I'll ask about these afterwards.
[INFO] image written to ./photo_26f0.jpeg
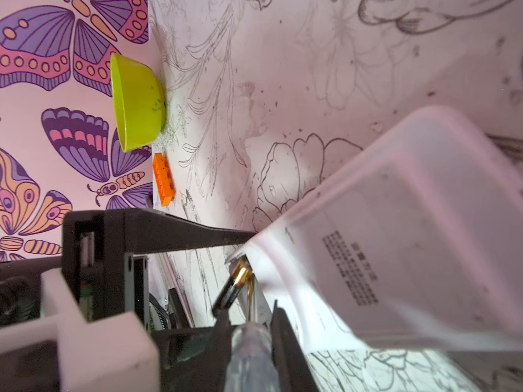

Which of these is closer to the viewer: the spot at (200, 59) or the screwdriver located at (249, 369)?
the screwdriver located at (249, 369)
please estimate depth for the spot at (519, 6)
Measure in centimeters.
5.9 cm
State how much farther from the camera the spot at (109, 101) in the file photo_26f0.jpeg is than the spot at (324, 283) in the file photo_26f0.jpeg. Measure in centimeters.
30.6 cm
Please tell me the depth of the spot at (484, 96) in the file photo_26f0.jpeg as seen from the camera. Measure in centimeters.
6.7 cm
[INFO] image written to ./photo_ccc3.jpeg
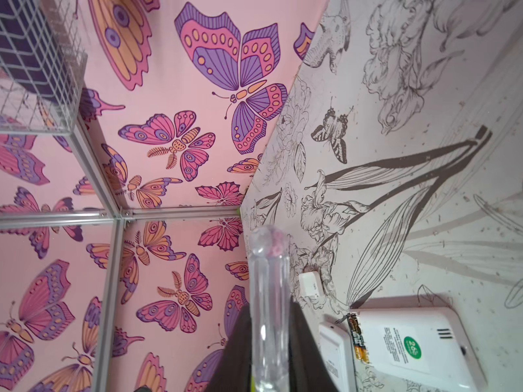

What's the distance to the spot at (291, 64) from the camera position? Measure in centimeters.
42.2 cm
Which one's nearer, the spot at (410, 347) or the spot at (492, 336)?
the spot at (492, 336)
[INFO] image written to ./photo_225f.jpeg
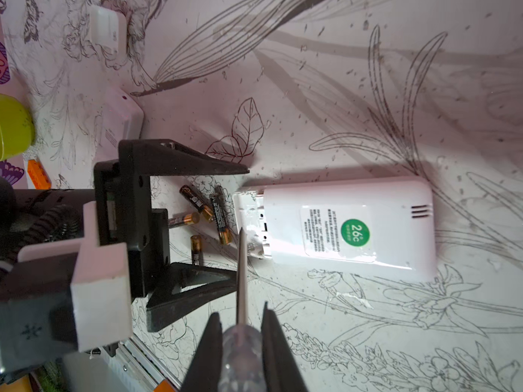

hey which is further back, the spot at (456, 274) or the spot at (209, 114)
the spot at (209, 114)
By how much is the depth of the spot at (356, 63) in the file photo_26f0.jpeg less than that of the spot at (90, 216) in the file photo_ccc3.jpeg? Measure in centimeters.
60.4 cm
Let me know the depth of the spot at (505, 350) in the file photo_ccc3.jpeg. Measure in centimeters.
14.6 cm
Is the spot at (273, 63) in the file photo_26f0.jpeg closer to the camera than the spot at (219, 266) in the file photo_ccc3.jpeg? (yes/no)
yes
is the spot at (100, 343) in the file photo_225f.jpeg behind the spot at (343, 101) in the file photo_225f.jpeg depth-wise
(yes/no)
no
